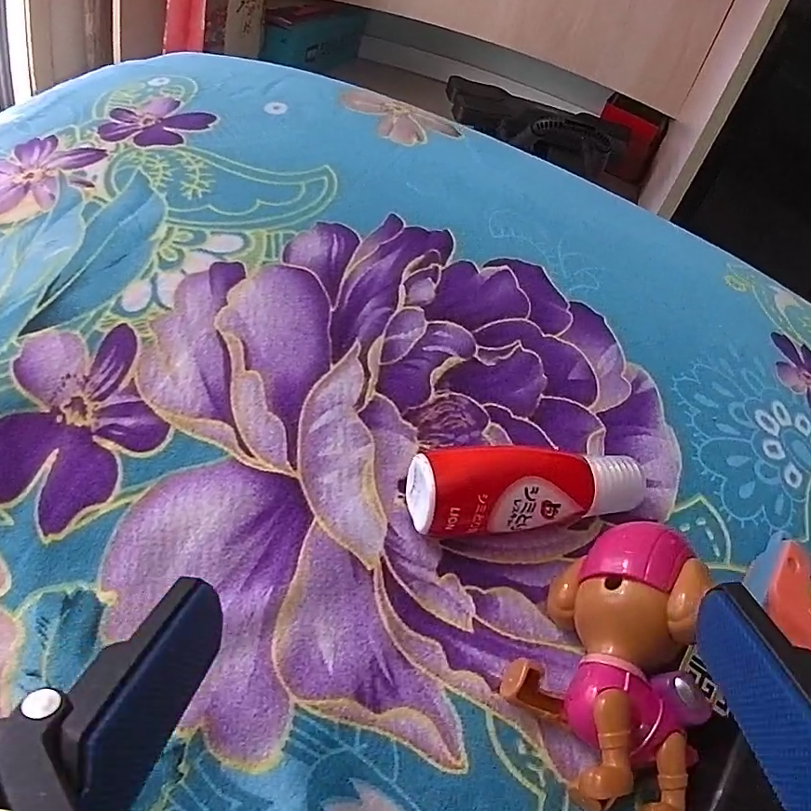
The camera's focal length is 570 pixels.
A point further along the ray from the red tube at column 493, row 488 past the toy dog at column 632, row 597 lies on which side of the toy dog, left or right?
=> right
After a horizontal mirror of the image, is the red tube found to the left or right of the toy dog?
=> right
